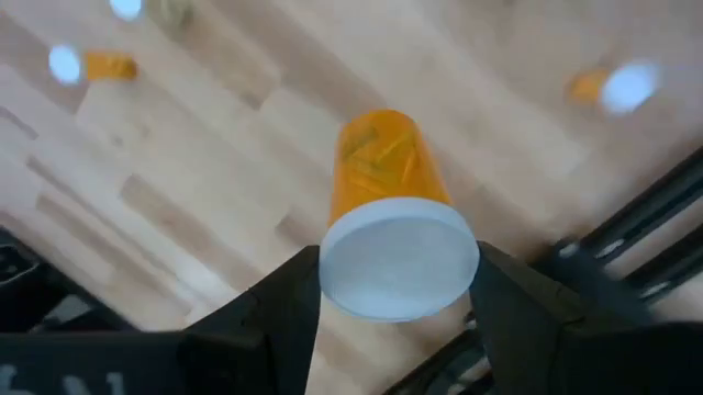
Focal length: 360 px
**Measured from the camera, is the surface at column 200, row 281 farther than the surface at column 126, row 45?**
yes

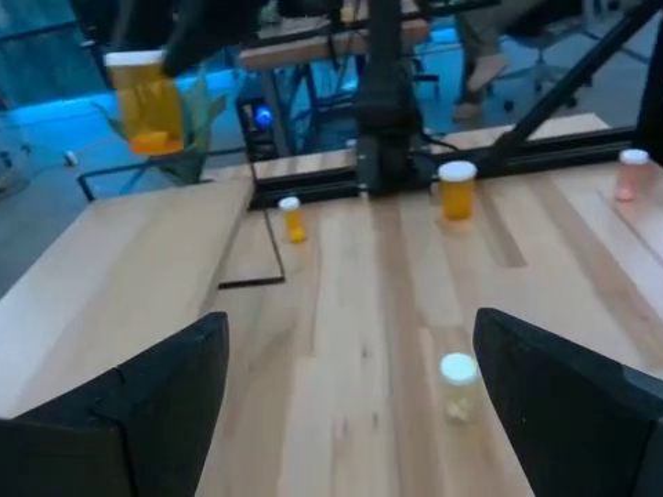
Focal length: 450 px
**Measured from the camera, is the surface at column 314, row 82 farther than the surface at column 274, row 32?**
yes

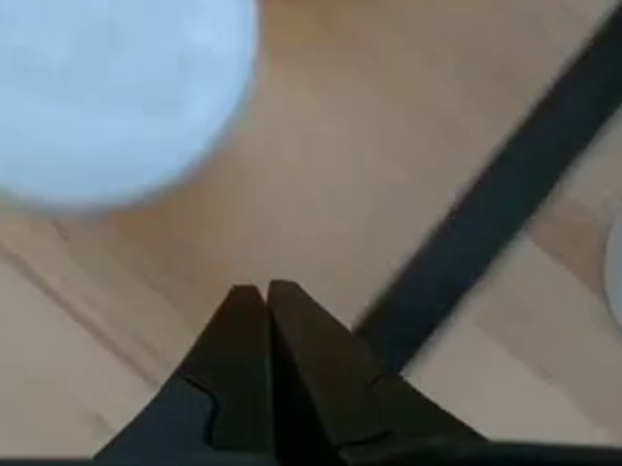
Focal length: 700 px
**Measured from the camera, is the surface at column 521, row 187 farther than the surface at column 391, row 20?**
no

